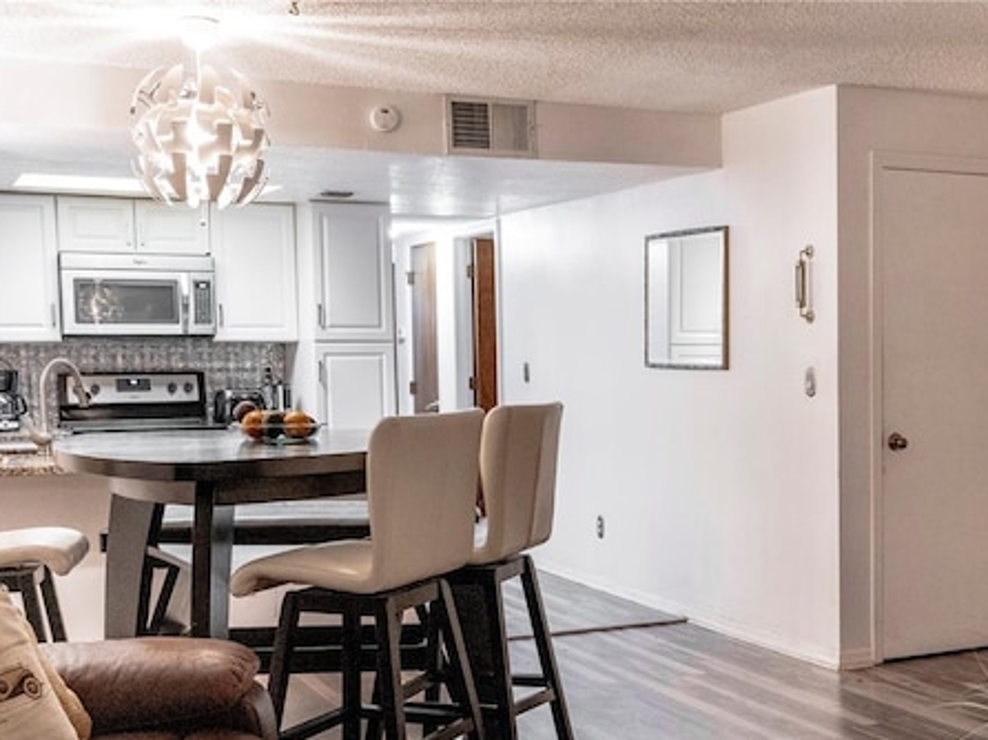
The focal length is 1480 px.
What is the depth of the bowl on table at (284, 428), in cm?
457.4
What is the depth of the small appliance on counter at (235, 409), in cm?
850.0
